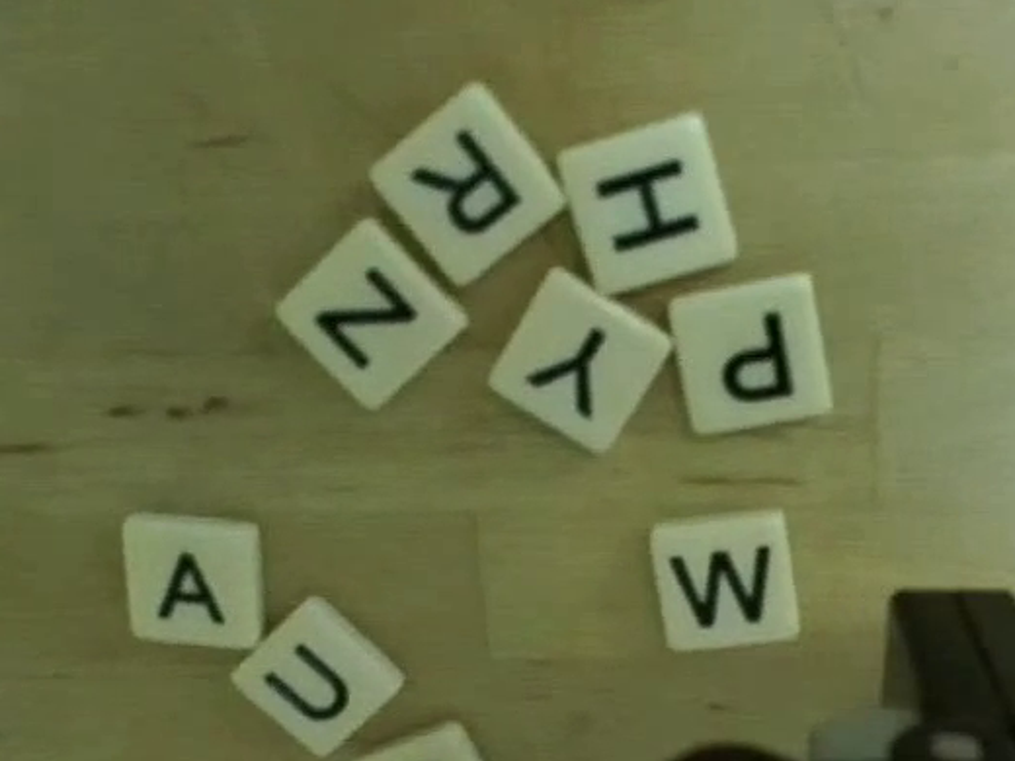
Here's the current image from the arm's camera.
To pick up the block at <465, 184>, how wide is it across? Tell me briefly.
Roughly 0.019 m.

